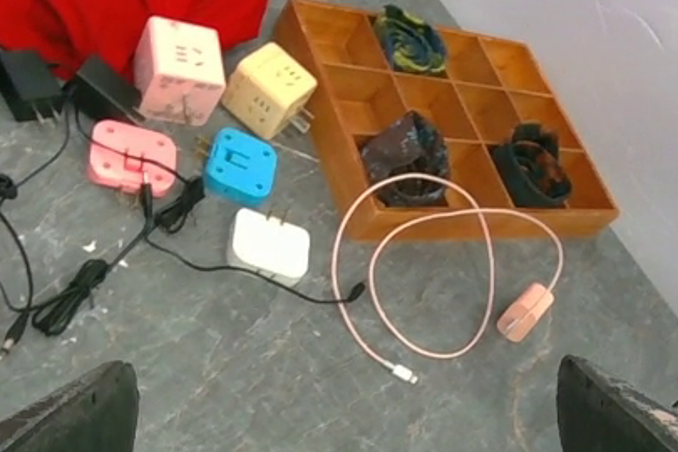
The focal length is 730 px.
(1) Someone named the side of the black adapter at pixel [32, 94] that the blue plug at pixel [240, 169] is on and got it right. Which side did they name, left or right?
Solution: right
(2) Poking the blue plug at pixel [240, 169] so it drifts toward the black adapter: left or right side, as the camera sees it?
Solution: right
